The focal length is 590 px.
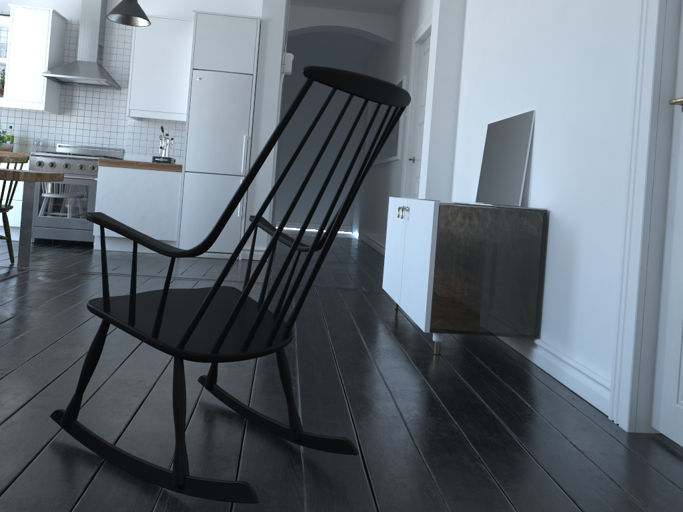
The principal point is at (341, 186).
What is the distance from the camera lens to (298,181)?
34.9 ft

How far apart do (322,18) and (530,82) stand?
4.97 meters

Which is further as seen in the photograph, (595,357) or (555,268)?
(555,268)

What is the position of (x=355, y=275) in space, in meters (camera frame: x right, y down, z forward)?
(0.12, 0.80, 5.28)

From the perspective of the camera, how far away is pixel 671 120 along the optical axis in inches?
79.5

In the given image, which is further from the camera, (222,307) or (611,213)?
(611,213)

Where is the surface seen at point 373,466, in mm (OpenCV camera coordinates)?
(89, 768, 1608)

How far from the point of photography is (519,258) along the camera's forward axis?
8.32 m

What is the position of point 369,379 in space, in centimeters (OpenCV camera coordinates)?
(11, 78, 235)

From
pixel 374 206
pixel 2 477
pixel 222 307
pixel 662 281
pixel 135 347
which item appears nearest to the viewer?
pixel 2 477

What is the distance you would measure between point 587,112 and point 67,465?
2257 millimetres

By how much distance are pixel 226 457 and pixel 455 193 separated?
10.1 feet

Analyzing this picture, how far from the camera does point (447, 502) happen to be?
145 centimetres

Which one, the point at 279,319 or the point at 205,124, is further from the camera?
the point at 205,124

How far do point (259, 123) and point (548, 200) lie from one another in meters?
3.55

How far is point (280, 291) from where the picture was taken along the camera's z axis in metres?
4.19

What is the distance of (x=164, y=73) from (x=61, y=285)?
2.79 meters

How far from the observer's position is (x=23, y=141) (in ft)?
20.7

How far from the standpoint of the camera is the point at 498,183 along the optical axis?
3.37m

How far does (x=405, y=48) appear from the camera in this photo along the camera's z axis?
22.3 ft

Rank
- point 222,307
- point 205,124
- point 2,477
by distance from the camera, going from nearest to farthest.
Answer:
point 2,477 < point 222,307 < point 205,124

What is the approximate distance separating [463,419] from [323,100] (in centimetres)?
901

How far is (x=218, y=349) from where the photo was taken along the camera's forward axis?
56.7 inches
